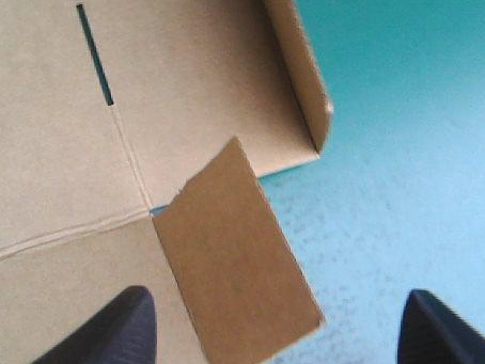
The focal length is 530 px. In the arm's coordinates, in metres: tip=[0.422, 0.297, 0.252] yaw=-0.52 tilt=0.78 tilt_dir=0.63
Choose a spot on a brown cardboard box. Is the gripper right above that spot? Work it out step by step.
Brown cardboard box: at (56, 157)
Spot straight below the gripper: (151, 347)
Offset right in the image ≈ -0.056 m
Offset up in the image ≈ 0.088 m
Image right, in the arm's axes = (cos(yaw), sin(yaw)) = (cos(-0.52), sin(-0.52)) = (0.868, -0.497)
Image up, in the arm's axes = (-sin(yaw), cos(yaw)) = (0.497, 0.868)
Move = offset right * image right + offset up * image up = -0.056 * (0.868, -0.497) + 0.088 * (0.497, 0.868) = (-0.005, 0.104) m
Target = tip + move = (0.422, 0.297) + (-0.005, 0.104) = (0.417, 0.401) m
Distance to move = sqrt((-0.005)^2 + 0.104^2) = 0.104 m
Lined up (within 0.02 m)? 0.104 >= 0.02, so no
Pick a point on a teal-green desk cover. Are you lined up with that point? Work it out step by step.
Teal-green desk cover: at (462, 179)
Spot straight below the gripper: (151, 347)
Offset right in the image ≈ 0.199 m
Offset up in the image ≈ 0.116 m
Image right, in the arm's axes = (cos(yaw), sin(yaw)) = (cos(-0.52), sin(-0.52)) = (0.868, -0.497)
Image up, in the arm's axes = (-sin(yaw), cos(yaw)) = (0.497, 0.868)
Move = offset right * image right + offset up * image up = 0.199 * (0.868, -0.497) + 0.116 * (0.497, 0.868) = (0.230, 0.002) m
Target = tip + move = (0.422, 0.297) + (0.230, 0.002) = (0.652, 0.299) m
Distance to move = sqrt(0.230^2 + 0.002^2) = 0.230 m
Lined up (within 0.02 m)? 0.230 >= 0.02, so no
